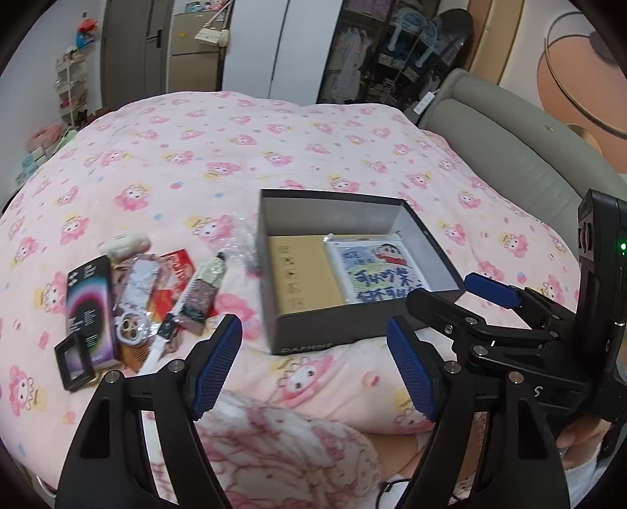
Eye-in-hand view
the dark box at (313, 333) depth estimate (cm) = 28.6
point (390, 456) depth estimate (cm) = 23.9
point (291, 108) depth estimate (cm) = 97.4
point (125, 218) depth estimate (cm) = 38.1
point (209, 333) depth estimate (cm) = 30.6
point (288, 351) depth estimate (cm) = 31.4
